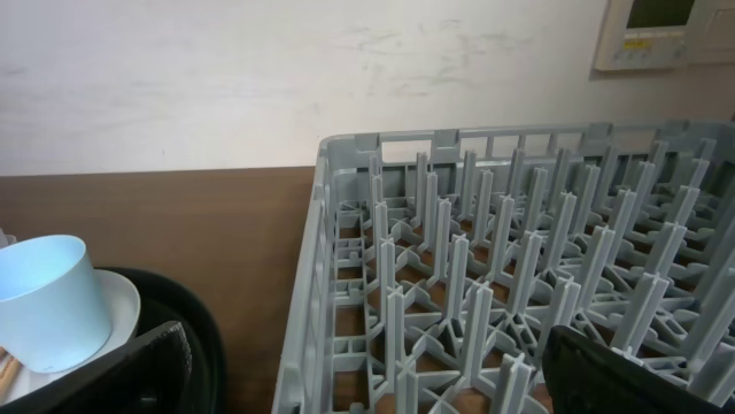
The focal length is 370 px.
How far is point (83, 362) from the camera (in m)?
0.283
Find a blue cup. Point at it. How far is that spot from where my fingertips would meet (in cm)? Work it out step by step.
Where the fingertips would meet: pixel (363, 342), depth ≈ 9.5 cm
Blue cup: pixel (54, 314), depth ≈ 25.4 cm
Ahead = object depth - fingertip depth = 25.4 - 9.5 = 15.9 cm
Right of the fingertips ≈ -21.3 cm
Down from the fingertips ≈ 4.0 cm
Distance = sqrt(ahead^2 + right^2 + down^2) = sqrt(15.9^2 + (-21.3)^2 + 4.0^2) = 26.9 cm
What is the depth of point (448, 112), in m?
0.588
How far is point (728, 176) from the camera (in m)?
0.436
